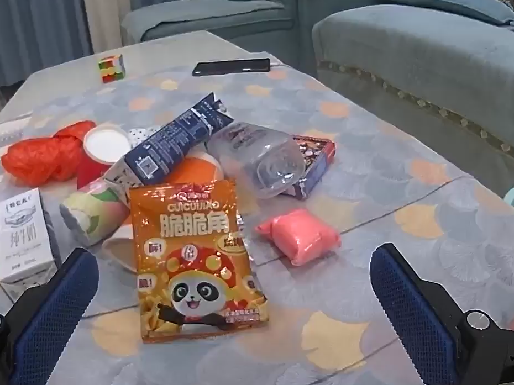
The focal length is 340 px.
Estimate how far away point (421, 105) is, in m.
0.948
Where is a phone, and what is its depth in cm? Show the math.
Location: (232, 66)
Edge pixels: (193, 69), (270, 64)
Apparent size = sqrt((270 - 193)^2 + (69 - 64)^2) = 77 px
Physical size ≈ 16.5 cm
Depth = focal length * physical size / apparent size = 340 * 16.5 / 77 = 72.9 cm
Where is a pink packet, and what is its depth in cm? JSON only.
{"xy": [298, 236], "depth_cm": 24.9}
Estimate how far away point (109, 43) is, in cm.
215.2
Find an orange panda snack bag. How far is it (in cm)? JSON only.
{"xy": [193, 260], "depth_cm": 22.2}
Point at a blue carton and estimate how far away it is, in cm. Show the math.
Location: (174, 142)
Edge pixels: (155, 132), (180, 162)
Apparent size = sqrt((180 - 155)^2 + (162 - 132)^2) = 39 px
Physical size ≈ 3.3 cm
Depth = focal length * physical size / apparent size = 340 * 3.3 / 39 = 28.8 cm
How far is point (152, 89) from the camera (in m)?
0.648
